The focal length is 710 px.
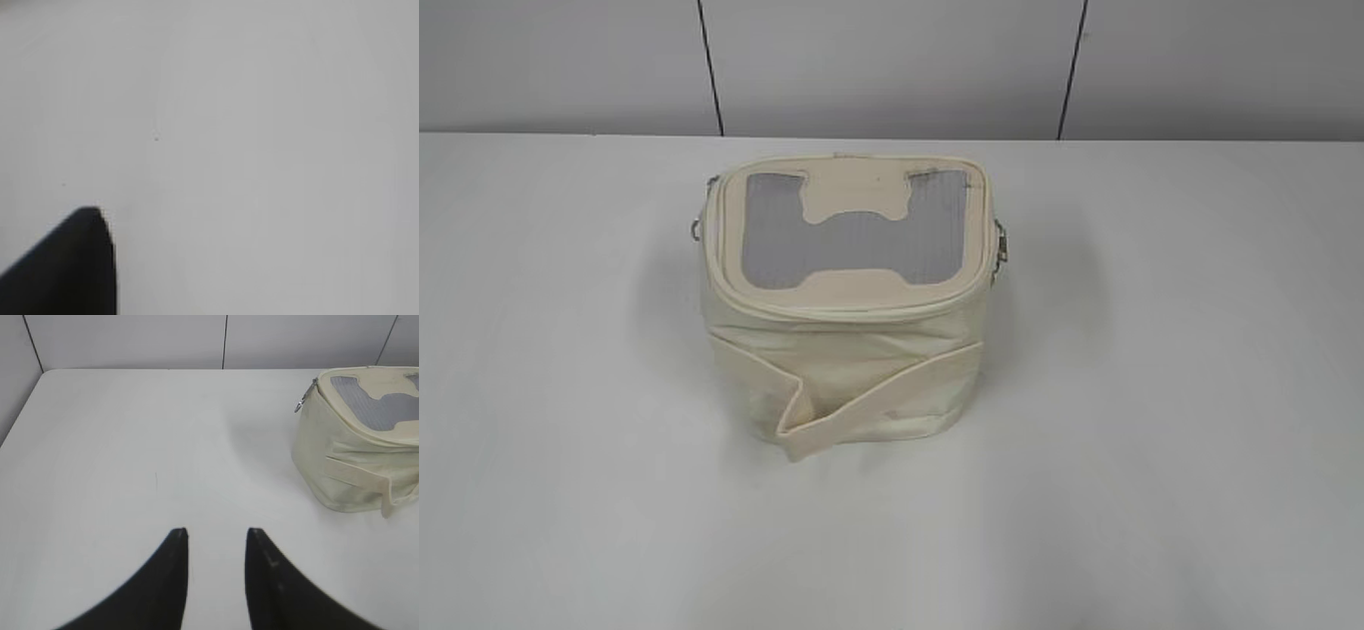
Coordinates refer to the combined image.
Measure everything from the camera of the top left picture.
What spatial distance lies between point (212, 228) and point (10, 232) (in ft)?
0.328

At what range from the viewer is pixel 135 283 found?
352 mm

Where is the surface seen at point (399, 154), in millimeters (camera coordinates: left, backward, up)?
(-100, -369, 1)

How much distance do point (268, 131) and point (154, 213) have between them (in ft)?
0.246

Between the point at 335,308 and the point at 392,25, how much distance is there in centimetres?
17.6

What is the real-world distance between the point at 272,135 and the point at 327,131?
3.0cm

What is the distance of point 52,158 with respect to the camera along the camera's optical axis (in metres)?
0.394

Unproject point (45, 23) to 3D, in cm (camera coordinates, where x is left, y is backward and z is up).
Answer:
(9.9, -44.4, 8.1)

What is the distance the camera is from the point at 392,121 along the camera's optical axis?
37.9cm

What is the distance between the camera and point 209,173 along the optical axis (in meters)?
0.377

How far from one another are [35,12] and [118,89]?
0.272 ft

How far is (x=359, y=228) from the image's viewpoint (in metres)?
0.351

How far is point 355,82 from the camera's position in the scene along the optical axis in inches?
15.56

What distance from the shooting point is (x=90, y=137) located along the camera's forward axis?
39.8 cm

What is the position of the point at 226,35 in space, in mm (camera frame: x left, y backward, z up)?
(-10, -423, 73)

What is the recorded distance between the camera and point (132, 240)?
1.193ft

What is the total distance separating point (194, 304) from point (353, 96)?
142 millimetres

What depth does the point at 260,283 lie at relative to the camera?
344 mm
